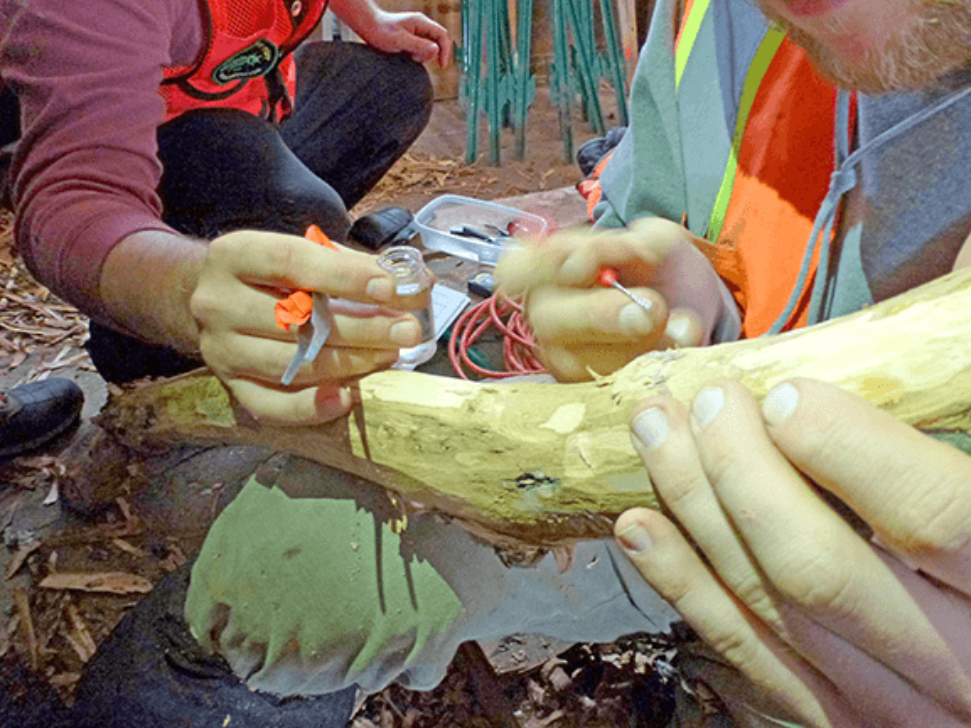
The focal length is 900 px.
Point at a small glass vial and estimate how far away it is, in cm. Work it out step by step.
Position in the image: (412, 299)
Endpoints: (403, 246), (423, 363)
Size in the image = √((423 − 403)² + (363 − 246)²) = 119 px
Actual size ≈ 7.4 cm
Distance from the camera = focal length × actual size / size in the image = 900 × 7.4 / 119 = 56.0 cm
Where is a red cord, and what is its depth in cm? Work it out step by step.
Position in the image: (509, 344)
Endpoints: (452, 327), (545, 369)
Size in the image = √((545 − 452)² + (369 − 327)²) = 102 px
Actual size ≈ 10.8 cm
Distance from the camera = focal length × actual size / size in the image = 900 × 10.8 / 102 = 95.3 cm
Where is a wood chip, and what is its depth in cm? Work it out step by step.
Position in the image: (98, 582)
Endpoints: (41, 582), (150, 583)
Size in the image = √((150 − 41)² + (583 − 582)²) = 109 px
Actual size ≈ 9.4 cm
Distance from the camera = focal length × actual size / size in the image = 900 × 9.4 / 109 = 77.6 cm
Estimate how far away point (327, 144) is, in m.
1.094
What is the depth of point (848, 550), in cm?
39.0
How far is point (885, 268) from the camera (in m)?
0.514
